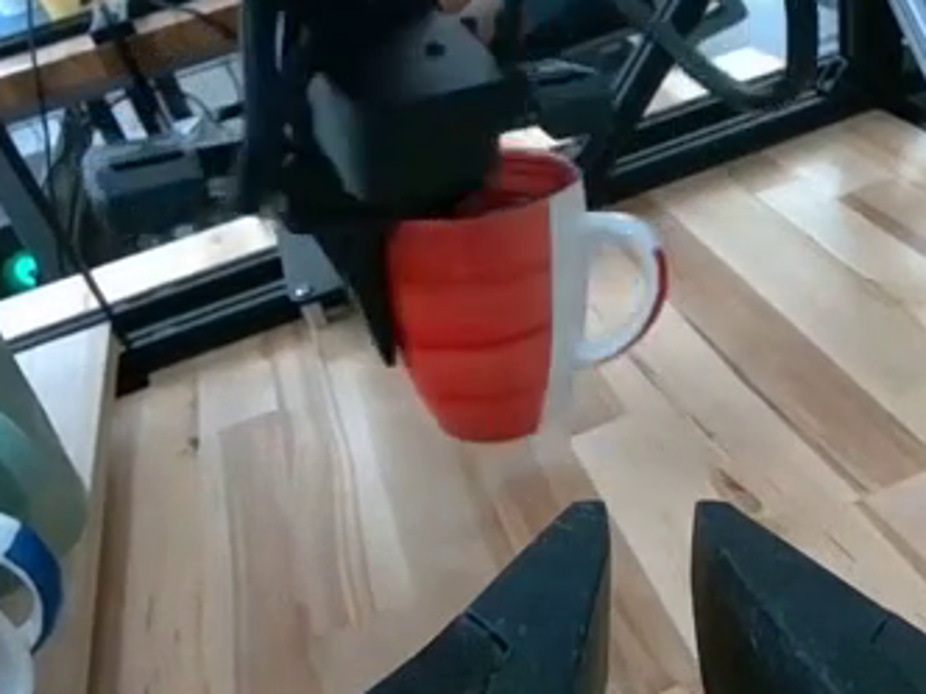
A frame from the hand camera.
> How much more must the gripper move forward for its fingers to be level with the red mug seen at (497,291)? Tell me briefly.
Still 218 mm.
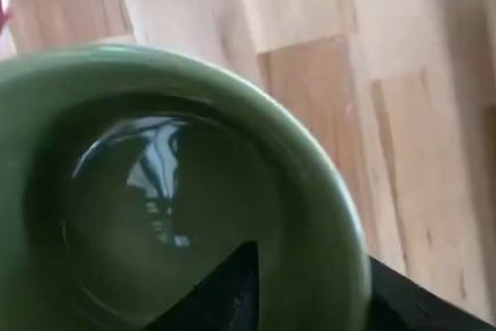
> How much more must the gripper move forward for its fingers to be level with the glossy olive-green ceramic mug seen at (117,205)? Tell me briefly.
Still 32 mm.
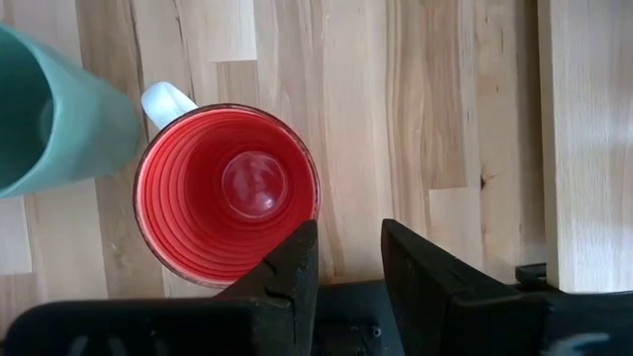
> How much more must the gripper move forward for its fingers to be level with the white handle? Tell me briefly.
Still 70 mm.
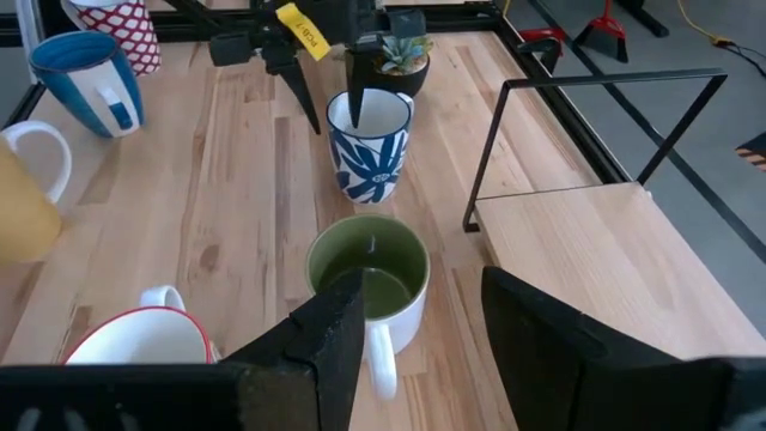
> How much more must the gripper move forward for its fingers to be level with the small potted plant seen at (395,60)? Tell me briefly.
Still 440 mm.
